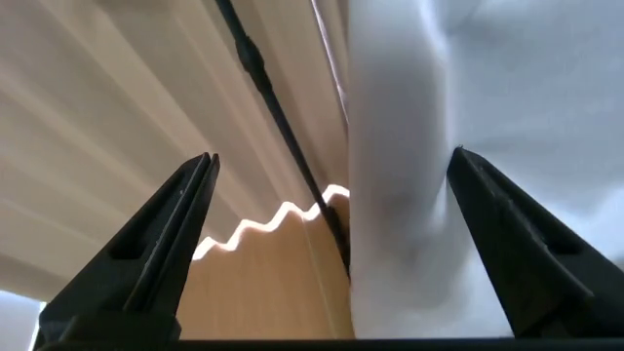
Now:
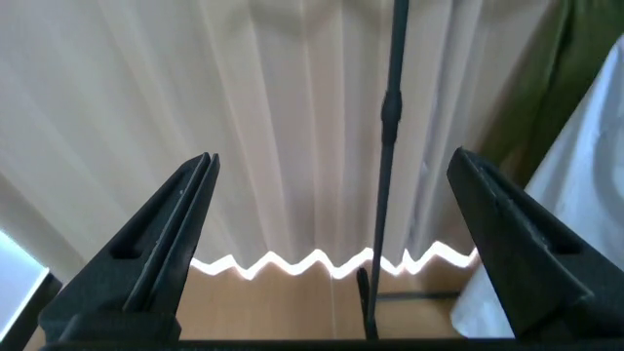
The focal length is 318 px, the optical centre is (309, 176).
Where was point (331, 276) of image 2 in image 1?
[304, 220]
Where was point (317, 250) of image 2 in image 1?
[284, 202]
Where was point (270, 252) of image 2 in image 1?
[243, 220]
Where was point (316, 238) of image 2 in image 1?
[278, 194]
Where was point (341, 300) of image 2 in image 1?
[316, 238]
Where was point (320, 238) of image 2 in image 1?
[281, 193]
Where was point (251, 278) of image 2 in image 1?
[233, 248]
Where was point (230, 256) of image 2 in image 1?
[208, 238]
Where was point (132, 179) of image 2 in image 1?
[74, 200]
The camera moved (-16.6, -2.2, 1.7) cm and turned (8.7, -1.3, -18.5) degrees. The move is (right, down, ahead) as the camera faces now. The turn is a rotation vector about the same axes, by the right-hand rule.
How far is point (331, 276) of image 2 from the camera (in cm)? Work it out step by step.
Same point in image 1: (304, 220)
Lens distortion: small
Without the rotation = (304, 220) rotated by (-8.7, 1.3, 18.5) degrees = (289, 267)
Disparity in x = 289 − 331 = -42 px
Pixels from centre = 289 − 309 = -20 px
Depth = (focal length × move right − pixels from centre × move ahead) ÷ disparity = (318 × (-16.6) − (-20) × 1.7) ÷ (-42) = (-5278.8 − (-34)) ÷ (-42) = -5244.8 ÷ (-42) = 124.9 cm
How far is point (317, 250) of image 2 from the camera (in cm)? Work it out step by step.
Same point in image 1: (284, 202)
Lens distortion: small
Without the rotation = (284, 202) rotated by (-8.7, 1.3, 18.5) degrees = (276, 242)
Disparity in x = 276 − 317 = -41 px
Pixels from centre = 276 − 309 = -33 px
Depth = (focal length × move right − pixels from centre × move ahead) ÷ disparity = (318 × (-16.6) − (-33) × 1.7) ÷ (-41) = (-5278.8 − (-56.1)) ÷ (-41) = -5222.7 ÷ (-41) = 127.4 cm
